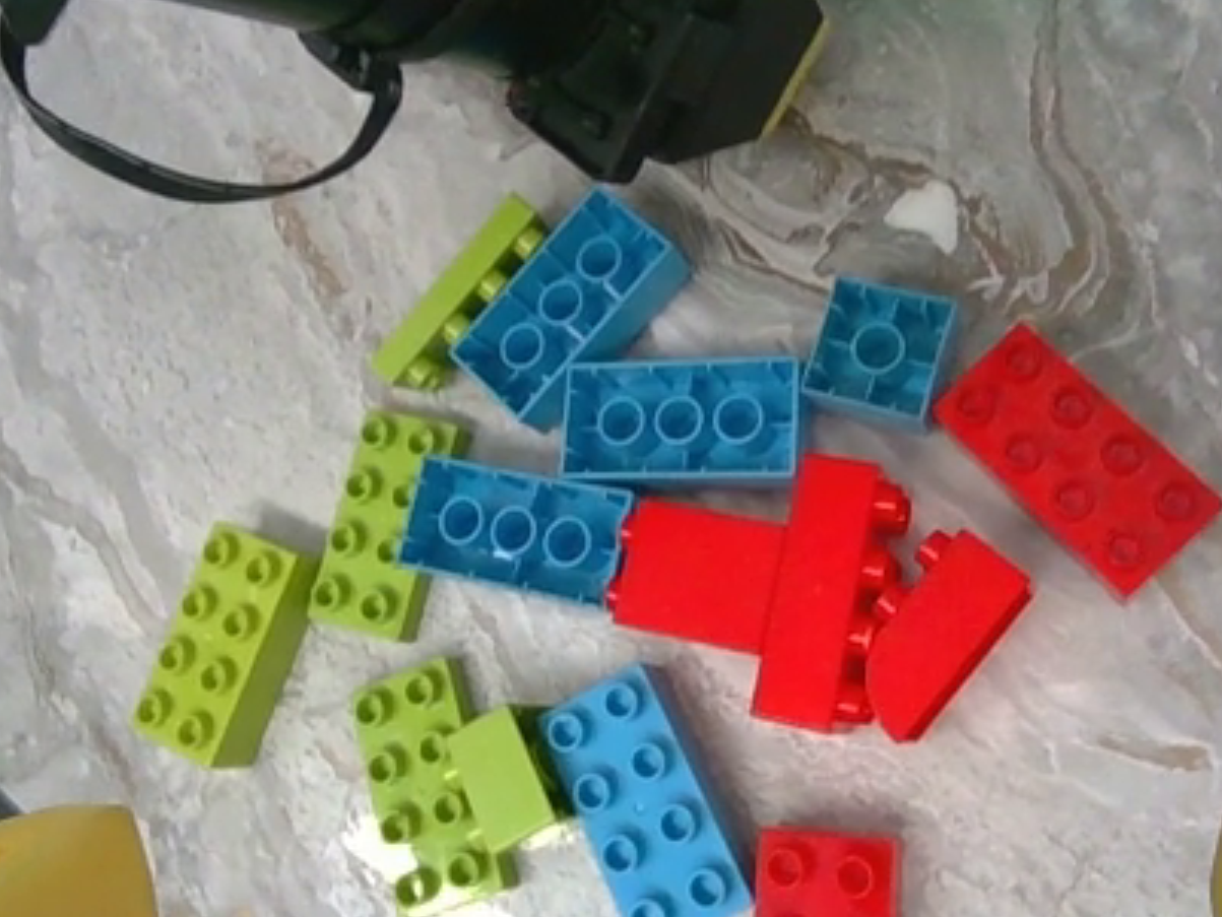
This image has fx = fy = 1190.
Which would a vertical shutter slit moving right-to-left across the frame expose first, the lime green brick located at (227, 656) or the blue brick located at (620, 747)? the blue brick
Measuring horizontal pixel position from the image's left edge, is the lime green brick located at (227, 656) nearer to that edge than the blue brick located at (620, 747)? yes
